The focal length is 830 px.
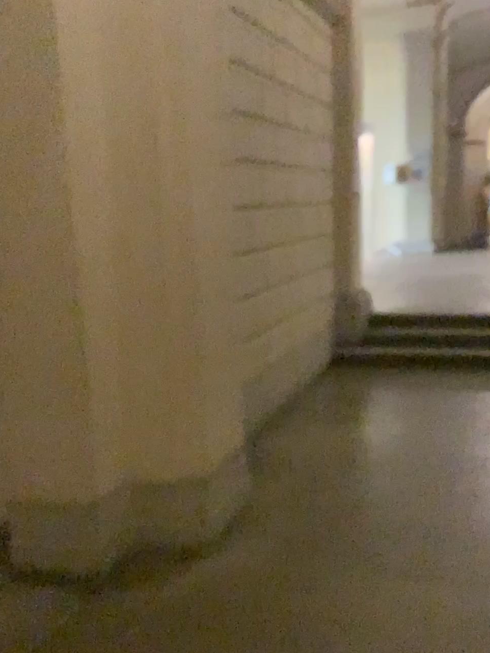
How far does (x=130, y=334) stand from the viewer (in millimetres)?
3421

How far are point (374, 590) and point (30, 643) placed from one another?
128cm

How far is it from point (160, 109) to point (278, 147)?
1.64m

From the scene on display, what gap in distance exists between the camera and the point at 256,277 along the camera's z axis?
422 centimetres

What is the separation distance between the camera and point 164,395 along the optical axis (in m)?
3.46

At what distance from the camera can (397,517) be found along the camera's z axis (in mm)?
3859

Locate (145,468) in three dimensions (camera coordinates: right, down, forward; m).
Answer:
(-0.42, 0.60, 3.46)

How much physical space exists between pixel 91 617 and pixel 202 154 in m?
1.83

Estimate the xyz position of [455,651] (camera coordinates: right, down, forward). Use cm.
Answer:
(70, 108, 267)

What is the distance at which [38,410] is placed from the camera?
3275mm

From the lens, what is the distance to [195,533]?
3.52m

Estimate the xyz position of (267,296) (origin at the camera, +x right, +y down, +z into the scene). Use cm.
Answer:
(12, -16, 453)

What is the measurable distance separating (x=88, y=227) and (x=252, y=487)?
1664mm

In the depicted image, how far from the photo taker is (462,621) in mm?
2873

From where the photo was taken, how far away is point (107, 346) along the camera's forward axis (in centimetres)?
338

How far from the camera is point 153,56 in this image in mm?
3304
